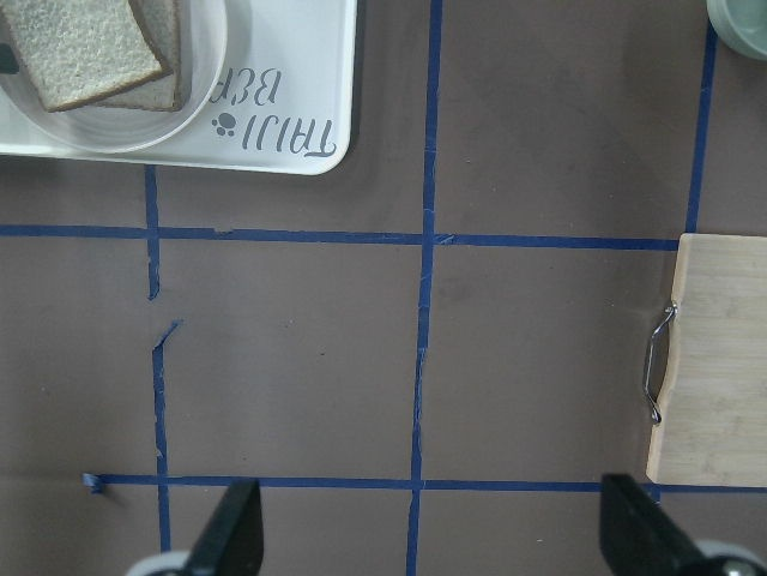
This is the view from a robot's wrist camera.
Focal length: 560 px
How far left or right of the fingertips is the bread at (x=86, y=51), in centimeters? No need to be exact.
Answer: left 25
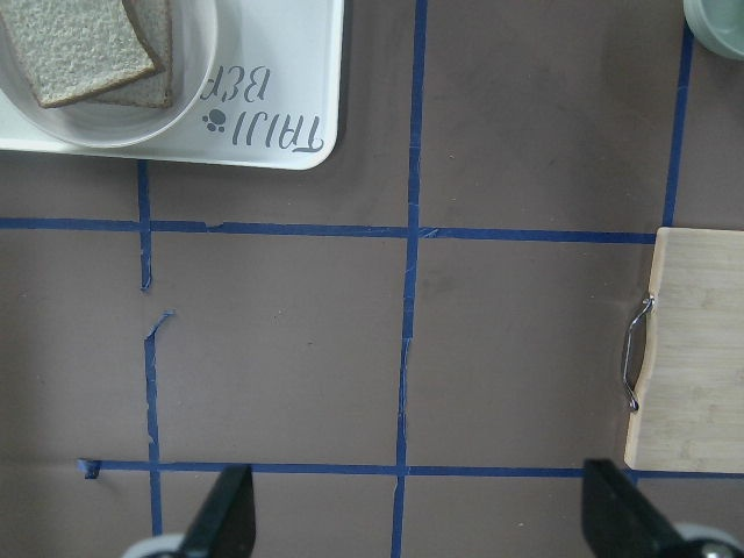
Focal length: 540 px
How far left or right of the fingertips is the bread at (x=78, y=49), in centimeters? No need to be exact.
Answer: left 25
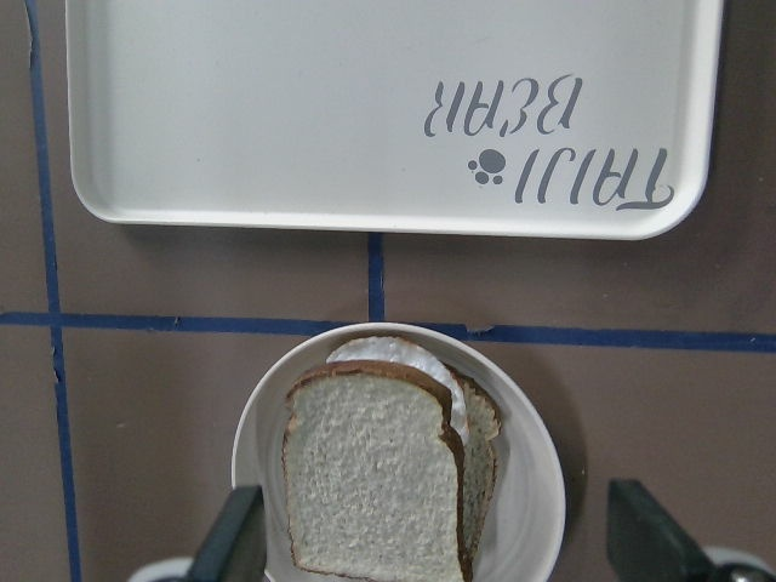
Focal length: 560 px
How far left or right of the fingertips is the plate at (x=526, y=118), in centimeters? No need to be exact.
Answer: right 6
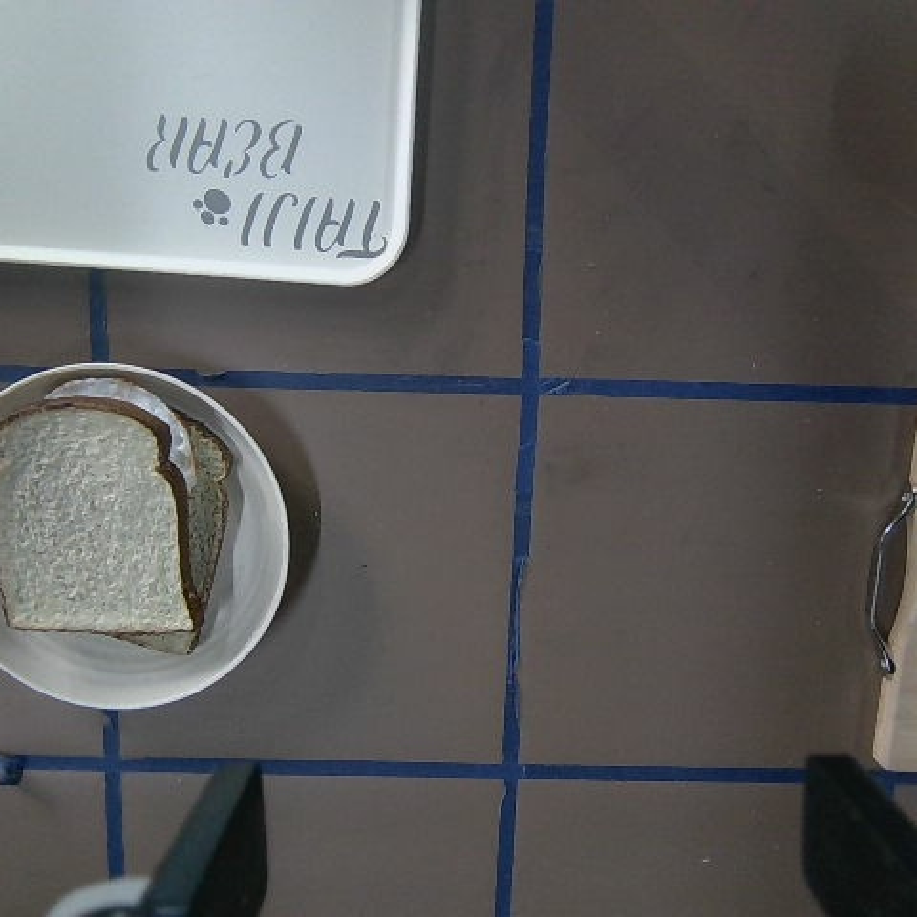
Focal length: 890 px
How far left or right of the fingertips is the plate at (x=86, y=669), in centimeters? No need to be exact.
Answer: left 23
